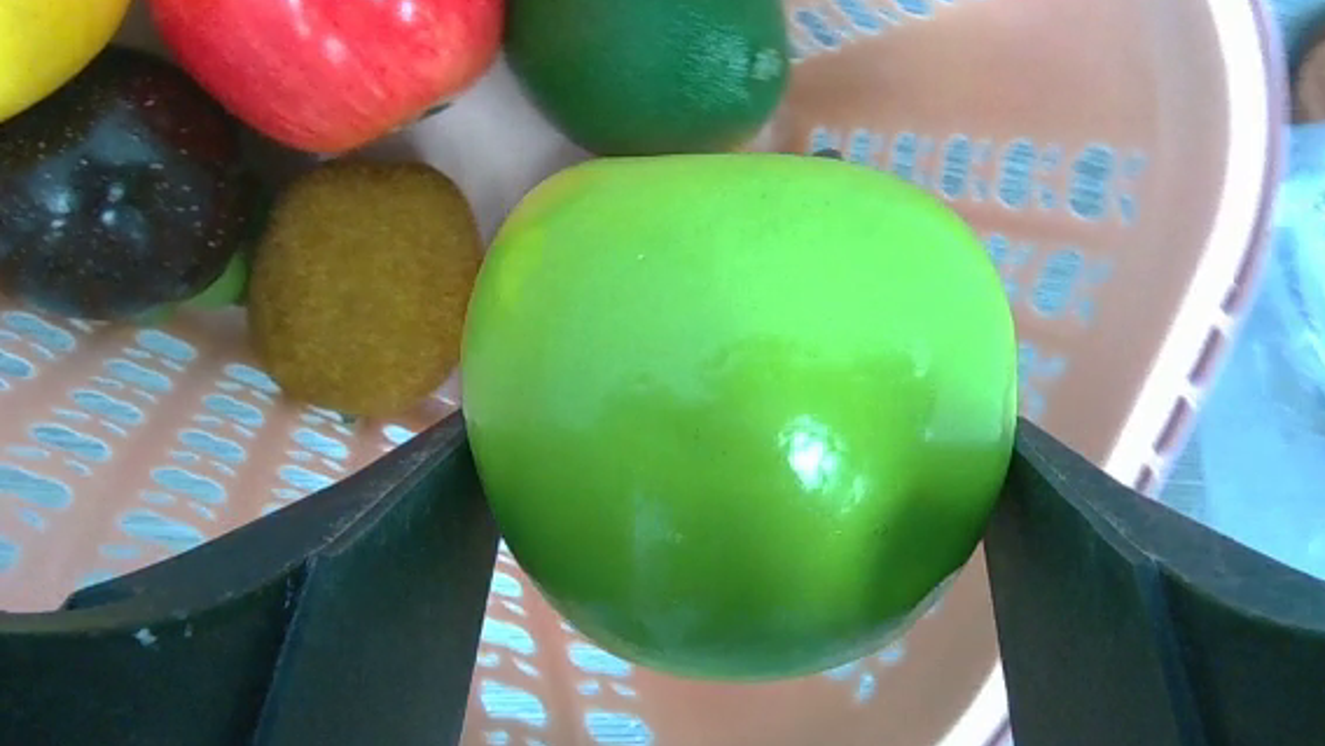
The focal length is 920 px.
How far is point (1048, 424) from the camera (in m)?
0.18
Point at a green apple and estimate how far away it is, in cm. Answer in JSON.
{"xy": [739, 361], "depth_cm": 9.7}
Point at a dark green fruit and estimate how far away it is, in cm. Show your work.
Pixel: (122, 169)
Endpoints: (126, 50), (126, 316)
Size in the image = 316 − 50 = 266 px
Actual size ≈ 6.0 cm
Depth = focal length × actual size ÷ size in the image = 920 × 6.0 ÷ 266 = 20.8 cm
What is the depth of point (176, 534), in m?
0.16
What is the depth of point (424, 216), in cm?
23.5
